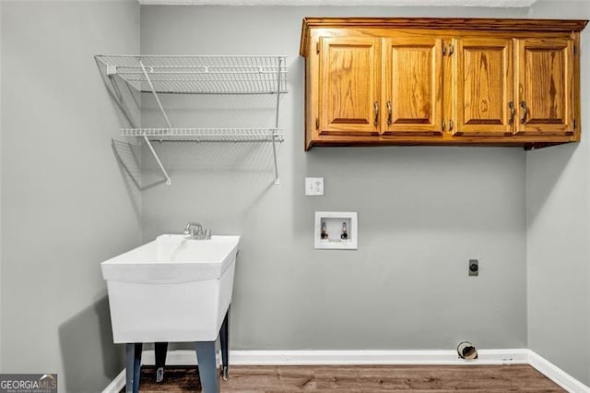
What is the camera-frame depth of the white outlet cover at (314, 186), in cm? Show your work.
Edge pixels: (304, 186), (324, 186)
Real span across the view ≈ 12.6 cm
Apparent span = 324 − 304 = 20 px
Focal length ≈ 340 px
Depth = focal length × real span ÷ apparent span = 340 × 12.6 ÷ 20 = 214.2 cm
